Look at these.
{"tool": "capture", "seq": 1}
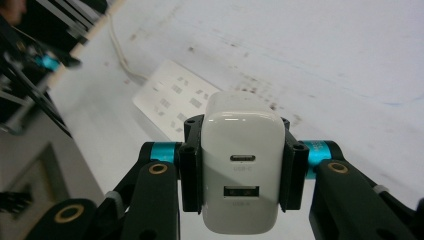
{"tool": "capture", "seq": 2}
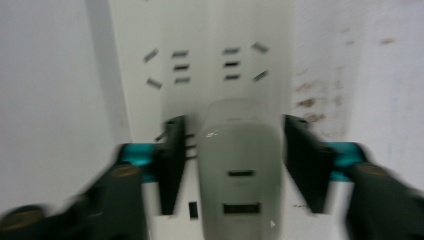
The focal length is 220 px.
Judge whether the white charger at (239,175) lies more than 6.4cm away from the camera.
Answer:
yes
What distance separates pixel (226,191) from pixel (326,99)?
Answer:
10.1cm
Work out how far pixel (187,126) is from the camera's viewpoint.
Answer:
9.8cm
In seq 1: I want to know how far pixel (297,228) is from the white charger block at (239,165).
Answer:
16.1cm
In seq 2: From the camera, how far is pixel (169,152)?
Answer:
7.3cm
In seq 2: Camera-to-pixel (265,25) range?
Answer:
10.4cm
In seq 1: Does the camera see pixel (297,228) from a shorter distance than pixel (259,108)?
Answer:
no
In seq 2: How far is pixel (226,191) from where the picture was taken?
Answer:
8.2cm
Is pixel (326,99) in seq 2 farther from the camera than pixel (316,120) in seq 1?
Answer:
no
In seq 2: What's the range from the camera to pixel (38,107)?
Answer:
13.9cm
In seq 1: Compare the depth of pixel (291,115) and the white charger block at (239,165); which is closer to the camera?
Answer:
the white charger block at (239,165)
